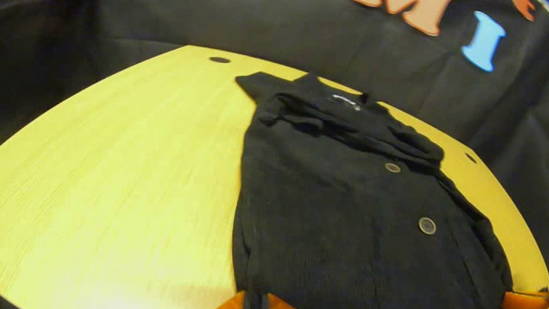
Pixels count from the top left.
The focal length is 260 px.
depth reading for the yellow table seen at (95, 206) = 15 cm
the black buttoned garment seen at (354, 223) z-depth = 21 cm
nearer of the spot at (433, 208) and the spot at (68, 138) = The spot at (68, 138)
